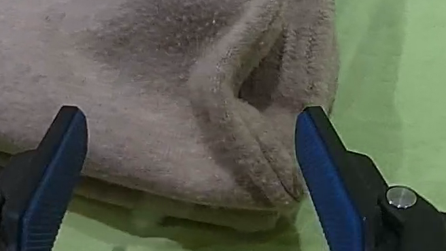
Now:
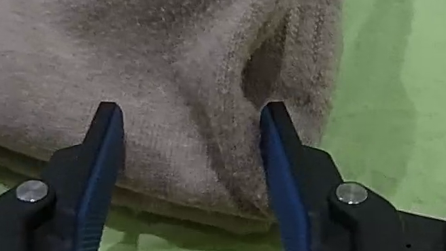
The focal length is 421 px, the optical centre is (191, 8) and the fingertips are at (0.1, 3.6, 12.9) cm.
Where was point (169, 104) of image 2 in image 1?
[181, 117]
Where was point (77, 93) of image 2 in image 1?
[102, 111]
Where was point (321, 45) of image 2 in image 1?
[314, 60]
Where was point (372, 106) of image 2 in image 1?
[362, 118]
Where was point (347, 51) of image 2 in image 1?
[343, 70]
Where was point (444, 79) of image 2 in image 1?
[427, 94]
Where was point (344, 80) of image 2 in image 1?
[339, 95]
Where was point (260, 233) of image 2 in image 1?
[265, 231]
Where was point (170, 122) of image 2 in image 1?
[182, 132]
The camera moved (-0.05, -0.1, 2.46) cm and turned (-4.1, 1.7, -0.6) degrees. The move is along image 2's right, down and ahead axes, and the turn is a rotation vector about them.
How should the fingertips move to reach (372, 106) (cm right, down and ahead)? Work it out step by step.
Same point in image 1: (362, 118)
Lens distortion: large, but it has little effect on this depth
With the camera's turn undone = (362, 118) rotated by (4.1, -1.7, 0.6) degrees = (344, 87)
Shift in x = 344 - 372 = -28 px
Pixels from centre = 344 - 191 = 153 px
Depth = (focal length * move right - pixels from centre * move ahead) / shift = (421 * (-0.05) - 153 * 2.46) / (-28) = (-21.05 - 376.38) / (-28) = -397.43 / (-28) = 14.2 cm
Right of the camera ~ 6.7 cm
Down from the camera ~ 3.6 cm
Offset = (right, down, depth) - fingertips = (6.7, 3.6, 14.2) - (0.1, 3.6, 12.9) = (6.6, 0.0, 1.3) cm
Would the fingertips close on that exact spot? no
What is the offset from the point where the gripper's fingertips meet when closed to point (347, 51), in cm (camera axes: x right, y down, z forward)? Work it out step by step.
Same point in image 1: (343, 70)
Lens distortion: small
With the camera's turn undone = (343, 70) rotated by (4.1, -1.7, 0.6) degrees = (327, 41)
Shift in x = 327 - 347 = -20 px
Pixels from centre = 327 - 191 = 136 px
Depth = (focal length * move right - pixels from centre * move ahead) / shift = (421 * (-0.05) - 136 * 2.46) / (-20) = (-21.05 - 334.56) / (-20) = -355.61 / (-20) = 17.8 cm
Right of the camera ~ 7.0 cm
Down from the camera ~ 1.9 cm
Offset = (right, down, depth) - fingertips = (7.0, 1.9, 17.8) - (0.1, 3.6, 12.9) = (6.9, -1.7, 4.9) cm
Would the fingertips close on that exact spot? no
